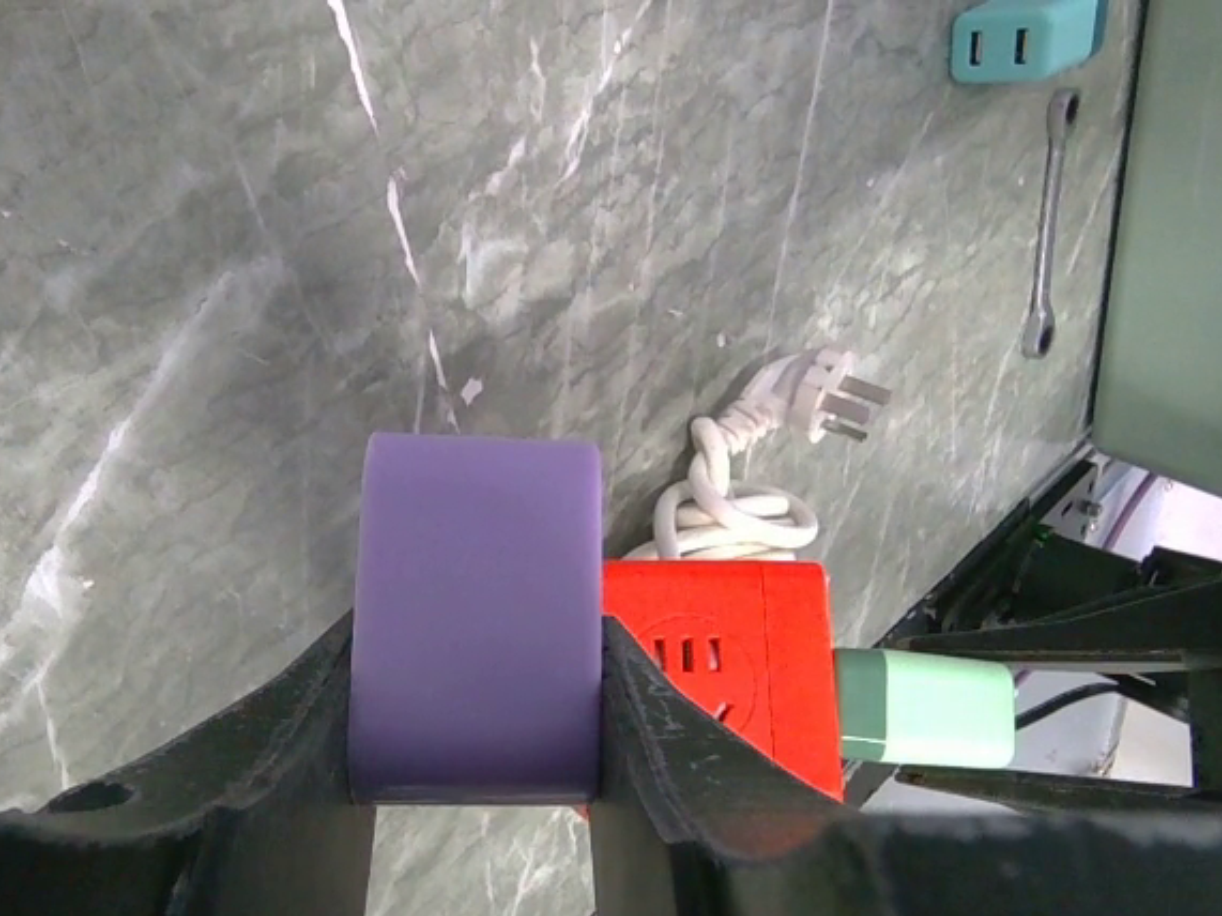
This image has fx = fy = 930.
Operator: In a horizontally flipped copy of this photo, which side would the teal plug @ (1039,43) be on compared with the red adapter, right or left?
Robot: Left
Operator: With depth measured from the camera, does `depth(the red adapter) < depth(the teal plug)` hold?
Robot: Yes
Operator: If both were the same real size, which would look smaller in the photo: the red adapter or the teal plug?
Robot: The teal plug
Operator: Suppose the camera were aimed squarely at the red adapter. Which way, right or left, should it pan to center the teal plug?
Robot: Right
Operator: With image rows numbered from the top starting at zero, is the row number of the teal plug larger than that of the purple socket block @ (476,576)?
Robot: No
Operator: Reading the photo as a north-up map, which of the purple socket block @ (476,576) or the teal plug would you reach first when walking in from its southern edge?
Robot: The purple socket block
